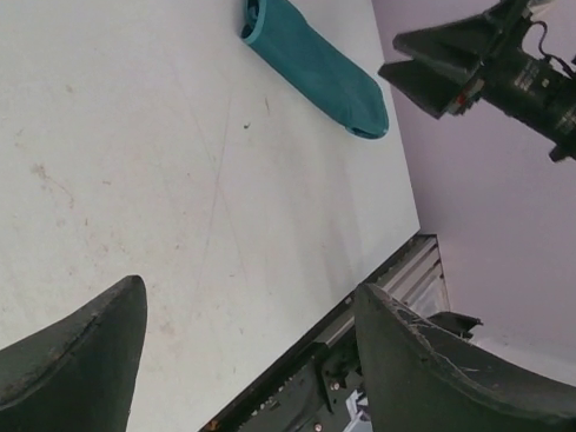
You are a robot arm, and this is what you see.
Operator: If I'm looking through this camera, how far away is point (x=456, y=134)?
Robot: 84.3 centimetres.
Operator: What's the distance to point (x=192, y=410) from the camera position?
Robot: 45.7 centimetres.
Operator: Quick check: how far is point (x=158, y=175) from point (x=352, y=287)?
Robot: 34.6 centimetres.
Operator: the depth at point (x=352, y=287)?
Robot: 69.3 centimetres.
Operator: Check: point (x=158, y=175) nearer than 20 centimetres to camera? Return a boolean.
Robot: False
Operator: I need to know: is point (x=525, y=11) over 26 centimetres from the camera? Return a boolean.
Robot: True
